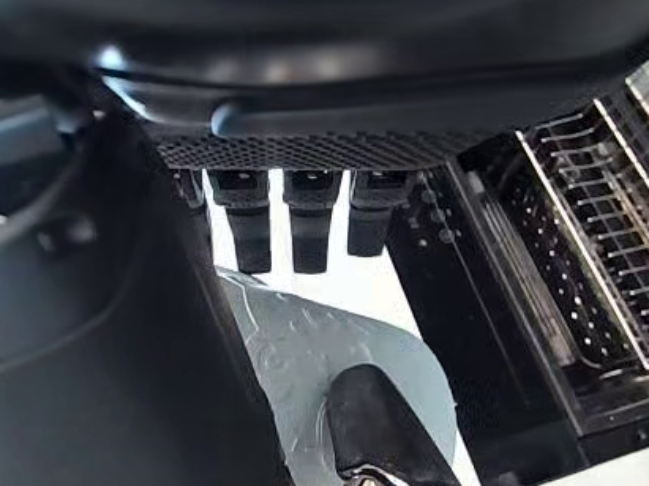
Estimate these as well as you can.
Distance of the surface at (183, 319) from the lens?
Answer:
6.5 cm
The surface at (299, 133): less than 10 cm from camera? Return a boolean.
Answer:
True
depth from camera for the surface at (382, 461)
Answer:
8.5 cm
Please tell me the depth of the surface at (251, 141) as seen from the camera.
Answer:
7.6 cm
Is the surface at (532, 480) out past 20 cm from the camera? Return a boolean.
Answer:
True
